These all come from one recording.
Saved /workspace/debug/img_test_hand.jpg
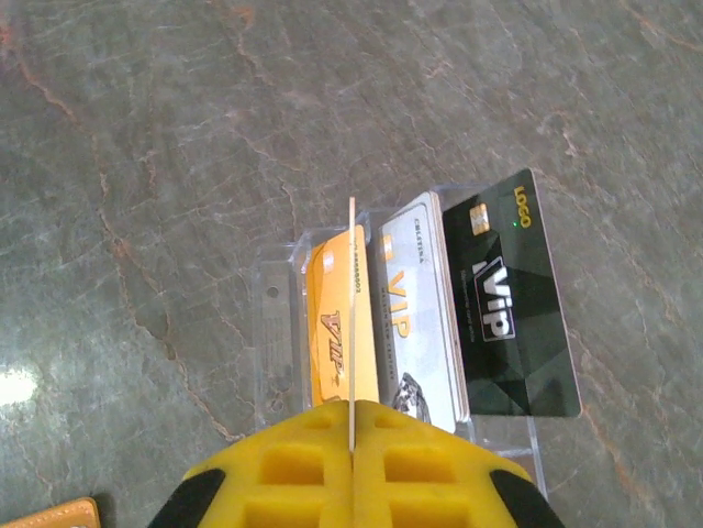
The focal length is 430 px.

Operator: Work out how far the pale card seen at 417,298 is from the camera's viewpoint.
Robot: 6.6 inches
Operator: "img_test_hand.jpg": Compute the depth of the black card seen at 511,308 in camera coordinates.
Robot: 6.1 inches
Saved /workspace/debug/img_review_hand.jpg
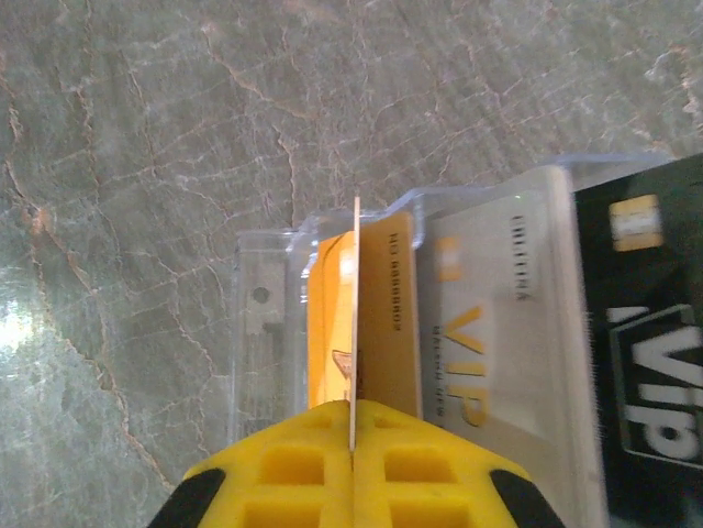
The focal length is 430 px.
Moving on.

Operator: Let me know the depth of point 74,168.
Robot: 6.7 inches
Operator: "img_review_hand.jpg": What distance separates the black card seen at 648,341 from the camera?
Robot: 3.3 inches
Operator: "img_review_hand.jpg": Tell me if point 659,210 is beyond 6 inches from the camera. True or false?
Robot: false
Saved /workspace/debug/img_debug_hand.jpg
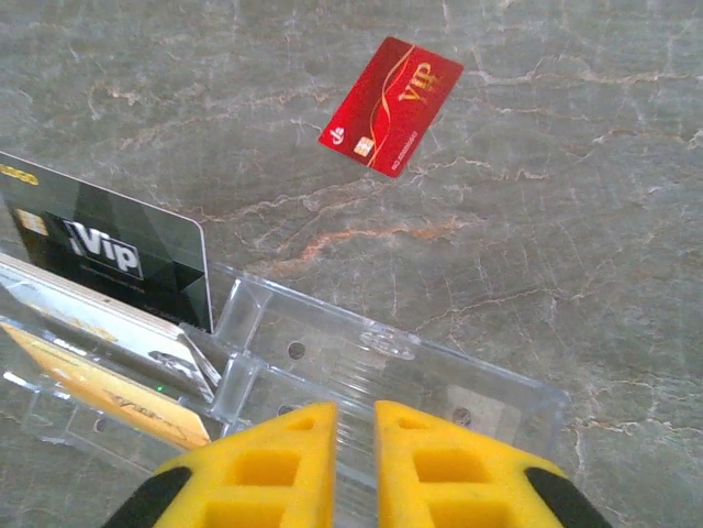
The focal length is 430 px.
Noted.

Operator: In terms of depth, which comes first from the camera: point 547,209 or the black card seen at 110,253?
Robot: the black card seen at 110,253
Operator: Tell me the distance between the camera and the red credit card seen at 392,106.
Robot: 10.0 inches
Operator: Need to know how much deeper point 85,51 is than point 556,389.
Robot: 3.5 inches
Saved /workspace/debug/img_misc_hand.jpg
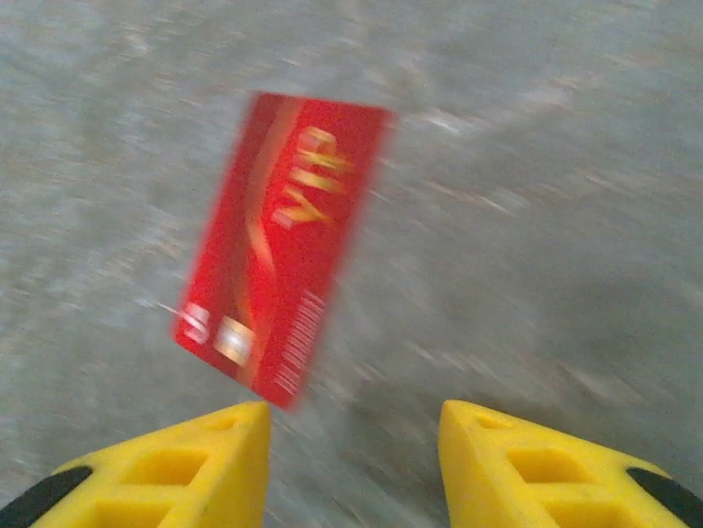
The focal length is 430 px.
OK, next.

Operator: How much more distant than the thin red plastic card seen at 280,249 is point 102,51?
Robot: 2.6 inches
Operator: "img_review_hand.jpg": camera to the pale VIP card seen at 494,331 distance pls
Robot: 3.7 inches
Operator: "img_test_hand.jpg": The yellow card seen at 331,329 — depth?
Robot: 7.6 inches
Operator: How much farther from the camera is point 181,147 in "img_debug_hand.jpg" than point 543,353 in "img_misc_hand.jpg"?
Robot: 6.9 inches
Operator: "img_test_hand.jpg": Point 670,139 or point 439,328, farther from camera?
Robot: point 670,139
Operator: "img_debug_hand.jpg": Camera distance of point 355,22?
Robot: 10.8 inches
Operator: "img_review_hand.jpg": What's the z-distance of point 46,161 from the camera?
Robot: 6.6 inches
